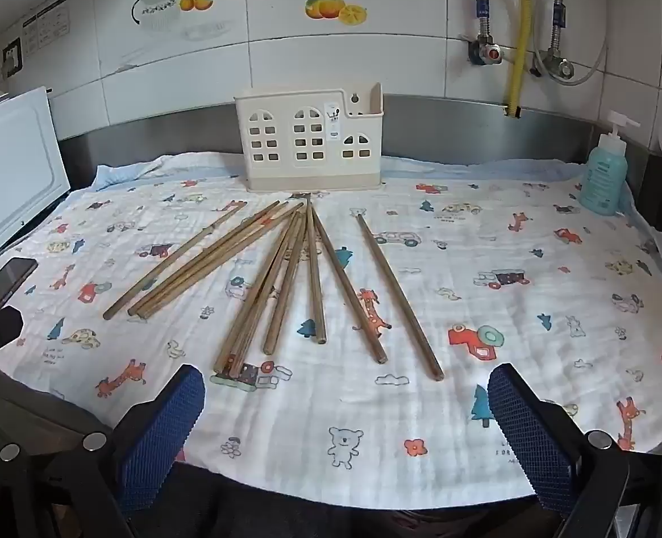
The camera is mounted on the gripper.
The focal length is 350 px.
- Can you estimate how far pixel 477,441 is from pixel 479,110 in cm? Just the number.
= 51.9
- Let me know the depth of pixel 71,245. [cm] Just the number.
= 40.1
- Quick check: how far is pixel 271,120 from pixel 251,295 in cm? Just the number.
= 24.9
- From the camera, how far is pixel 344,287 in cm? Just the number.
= 30.8
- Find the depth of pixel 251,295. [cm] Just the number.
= 29.7
